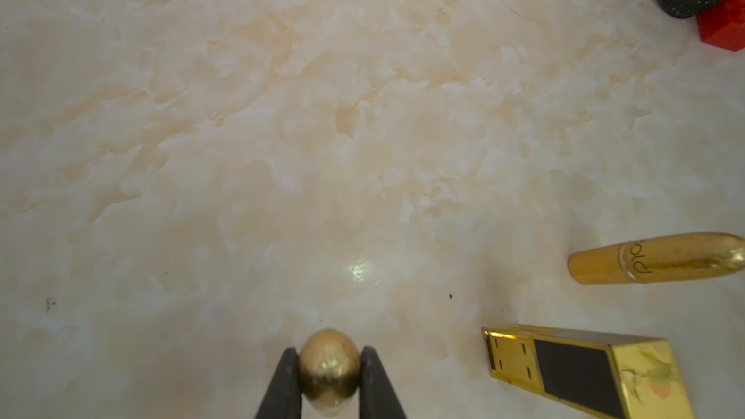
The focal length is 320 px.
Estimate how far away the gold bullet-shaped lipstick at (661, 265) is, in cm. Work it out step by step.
Actual span ≈ 1.9 cm
Opposite edges: (660, 237), (663, 281)
Span in pixels = √((663 - 660)² + (281 - 237)²) = 44 px
Distance = focal length × actual span / span in pixels = 320 × 1.9 / 44 = 13.8 cm
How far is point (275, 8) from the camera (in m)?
0.220
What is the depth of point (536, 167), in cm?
20.8
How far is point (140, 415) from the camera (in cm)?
14.3
